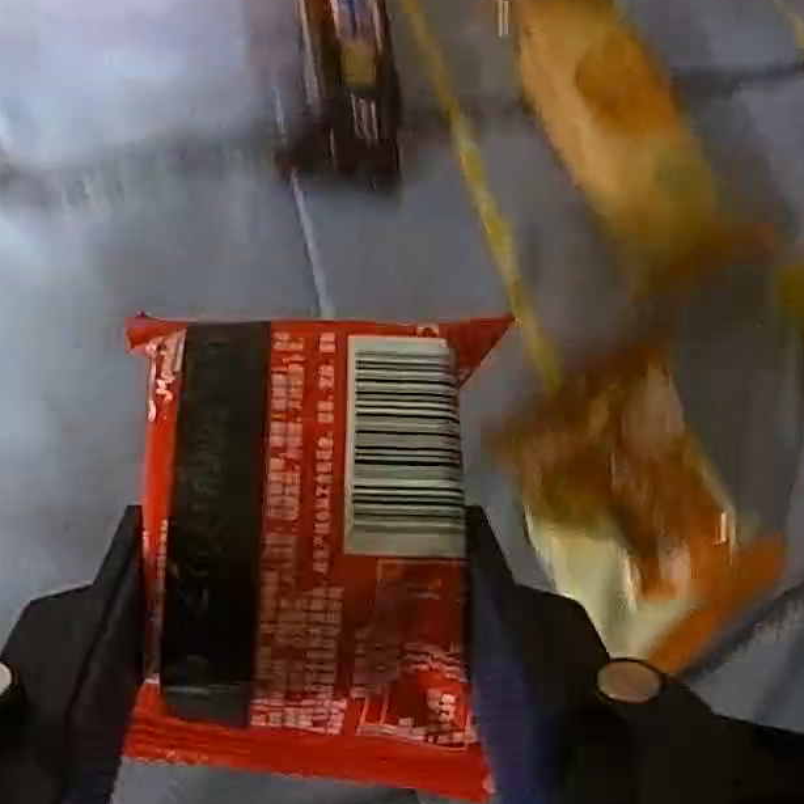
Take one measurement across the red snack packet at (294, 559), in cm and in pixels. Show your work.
Real size ≈ 4.2 cm
Edge pixels: (146, 559), (466, 561)
Size in pixels = √((466 - 146)² + (561 - 559)²) = 320 px
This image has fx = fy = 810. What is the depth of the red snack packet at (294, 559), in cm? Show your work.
Depth = focal length × real size / size in pixels = 810 × 4.2 / 320 = 10.6 cm
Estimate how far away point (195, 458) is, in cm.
10.7
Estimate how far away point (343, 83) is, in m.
0.227
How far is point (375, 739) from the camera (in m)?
0.099
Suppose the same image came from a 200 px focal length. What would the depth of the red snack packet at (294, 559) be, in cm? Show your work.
Depth = focal length × real size / size in pixels = 200 × 4.2 / 320 = 2.6 cm
